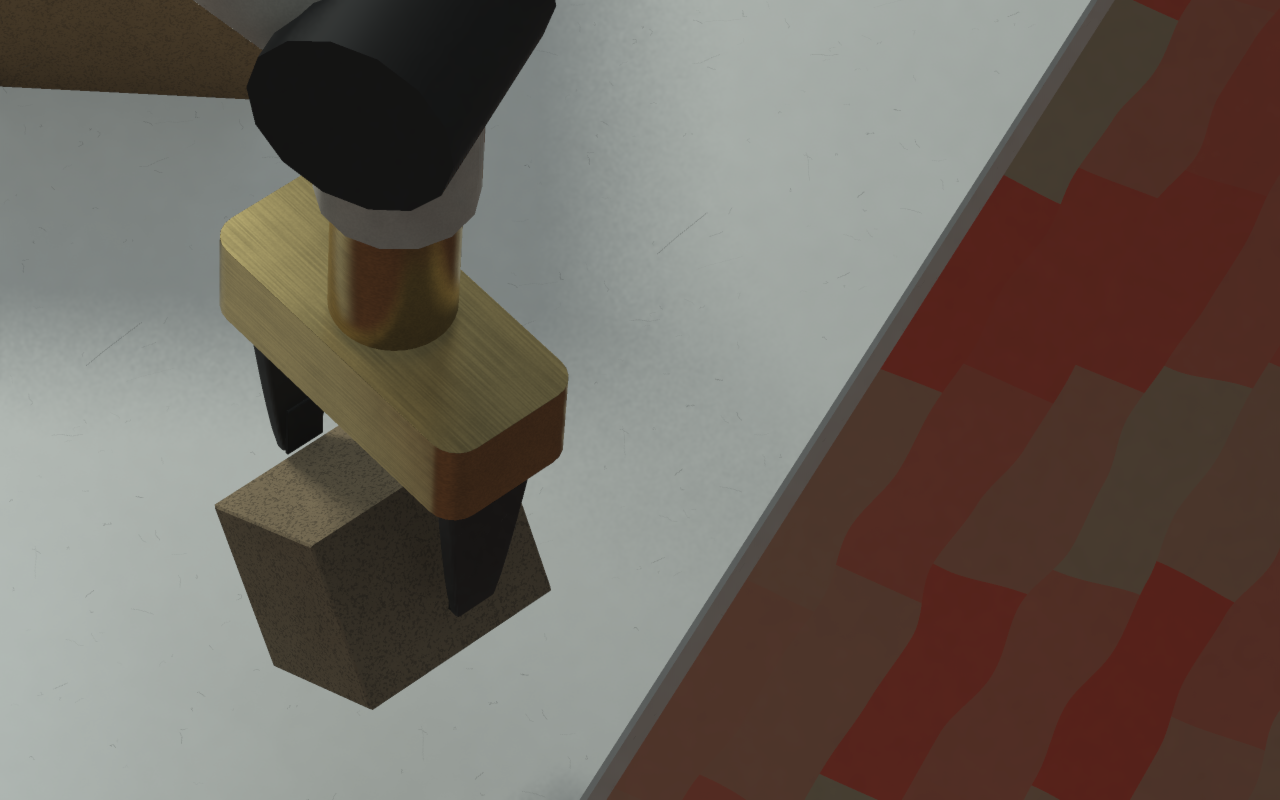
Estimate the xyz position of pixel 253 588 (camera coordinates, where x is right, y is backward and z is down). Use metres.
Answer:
(-0.141, -2.067, 0.069)

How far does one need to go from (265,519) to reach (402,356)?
119 mm

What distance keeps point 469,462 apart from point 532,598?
0.517 ft

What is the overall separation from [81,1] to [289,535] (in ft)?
1.196

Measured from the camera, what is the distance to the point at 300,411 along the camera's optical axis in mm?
2058

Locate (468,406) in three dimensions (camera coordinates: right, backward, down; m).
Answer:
(-0.059, -1.935, 0.002)

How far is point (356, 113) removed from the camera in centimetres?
182.7

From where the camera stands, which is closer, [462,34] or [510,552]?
[462,34]

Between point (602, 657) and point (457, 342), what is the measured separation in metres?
0.262

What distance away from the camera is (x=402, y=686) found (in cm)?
204.7

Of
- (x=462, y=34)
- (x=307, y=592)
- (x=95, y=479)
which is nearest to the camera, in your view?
(x=462, y=34)

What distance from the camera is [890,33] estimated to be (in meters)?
2.401

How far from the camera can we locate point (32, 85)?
7.672 ft

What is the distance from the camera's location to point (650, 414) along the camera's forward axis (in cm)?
225.9

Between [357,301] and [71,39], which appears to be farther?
[71,39]

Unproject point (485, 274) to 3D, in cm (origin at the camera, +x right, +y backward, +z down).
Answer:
(-6.3, -229.7, -5.1)

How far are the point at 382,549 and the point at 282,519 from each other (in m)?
0.038

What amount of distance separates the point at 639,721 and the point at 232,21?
1.414ft

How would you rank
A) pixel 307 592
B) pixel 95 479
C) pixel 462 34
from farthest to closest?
pixel 95 479
pixel 307 592
pixel 462 34

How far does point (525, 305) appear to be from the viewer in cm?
228.9

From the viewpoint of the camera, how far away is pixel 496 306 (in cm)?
196.4

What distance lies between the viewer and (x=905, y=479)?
11.050 feet

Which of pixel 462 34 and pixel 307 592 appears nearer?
pixel 462 34
